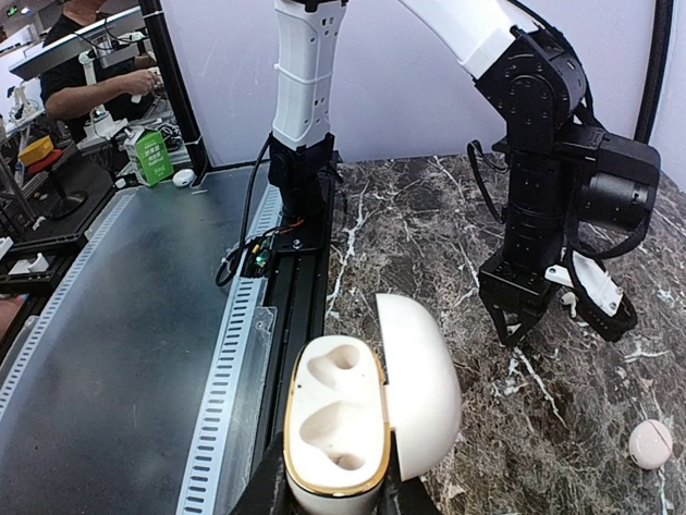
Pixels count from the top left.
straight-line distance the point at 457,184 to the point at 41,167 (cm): 308.5
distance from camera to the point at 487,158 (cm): 66.9
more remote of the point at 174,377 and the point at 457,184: point at 457,184
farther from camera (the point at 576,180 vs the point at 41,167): point at 41,167
